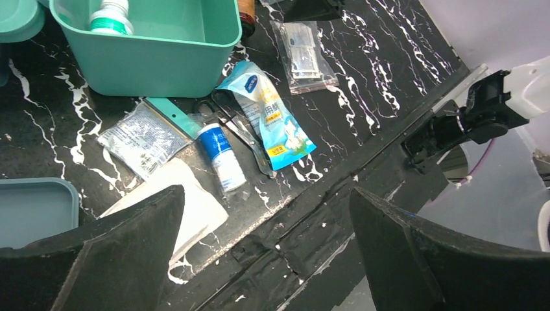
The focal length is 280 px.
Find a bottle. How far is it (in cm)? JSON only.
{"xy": [109, 22], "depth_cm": 30.5}
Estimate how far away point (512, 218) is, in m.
0.571
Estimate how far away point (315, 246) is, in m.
0.388
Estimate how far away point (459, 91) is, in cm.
61.5
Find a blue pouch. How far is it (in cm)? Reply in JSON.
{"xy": [289, 145], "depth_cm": 38.7}
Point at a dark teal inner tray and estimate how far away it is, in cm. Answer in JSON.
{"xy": [39, 200], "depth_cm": 27.8}
